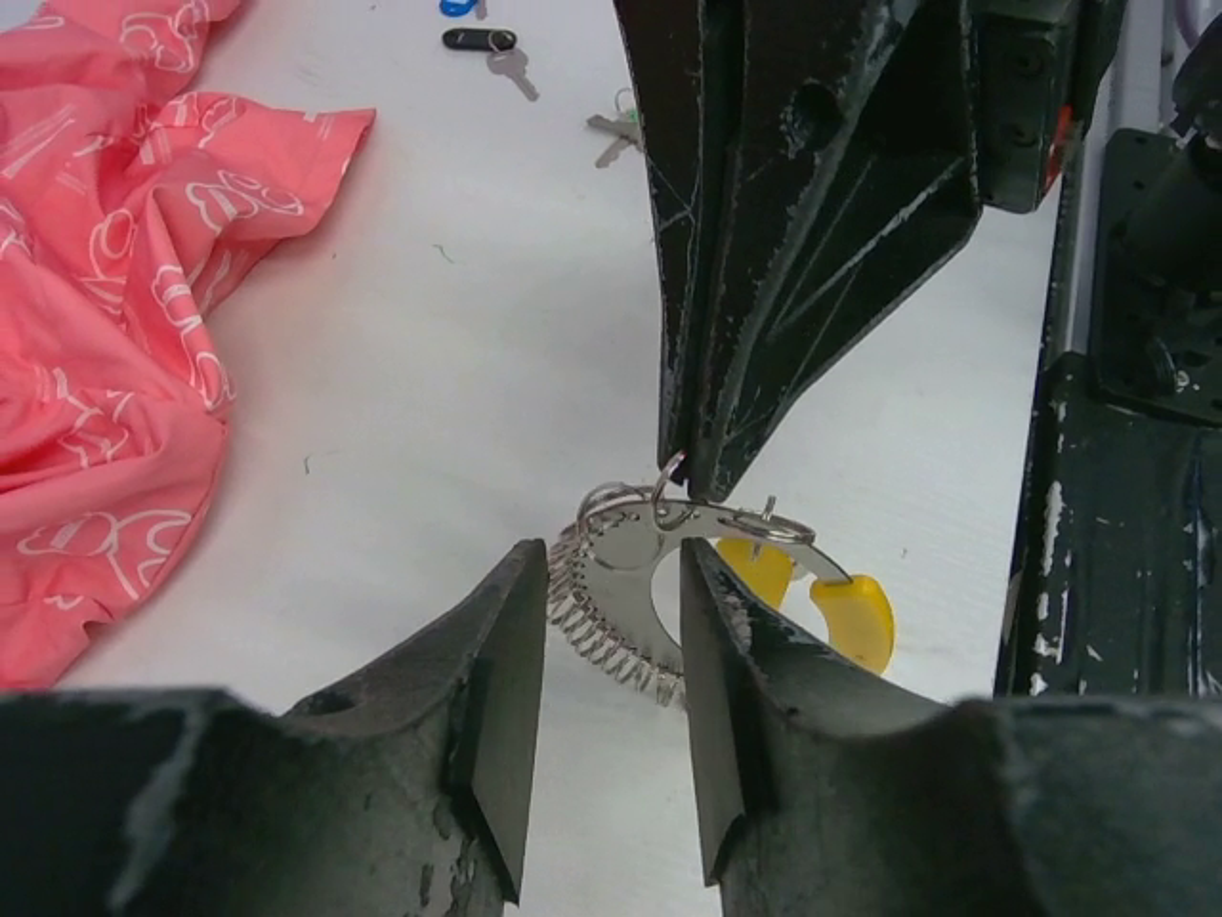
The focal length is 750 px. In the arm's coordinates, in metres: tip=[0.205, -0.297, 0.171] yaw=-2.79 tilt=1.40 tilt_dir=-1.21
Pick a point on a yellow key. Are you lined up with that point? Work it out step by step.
Yellow key: at (854, 606)
Going straight down, the gripper lands at: (625, 713)
Gap right in the image ≈ 0.058 m
Gap up in the image ≈ 0.001 m
Image right, in the arm's axes = (cos(yaw), sin(yaw)) = (cos(-2.79), sin(-2.79)) = (-0.939, -0.344)
Image up, in the arm's axes = (-sin(yaw), cos(yaw)) = (0.344, -0.939)
Move = gap right × image right + gap up × image up = 0.058 × (-0.939, -0.344) + 0.001 × (0.344, -0.939) = (-0.054, -0.021) m
Target = tip + move = (0.205, -0.297) + (-0.054, -0.021) = (0.151, -0.318) m
Distance to move = √((-0.054)² + (-0.021)²) = 0.058 m
Lined up (within 0.02 m)? 0.058 ≥ 0.02, so no
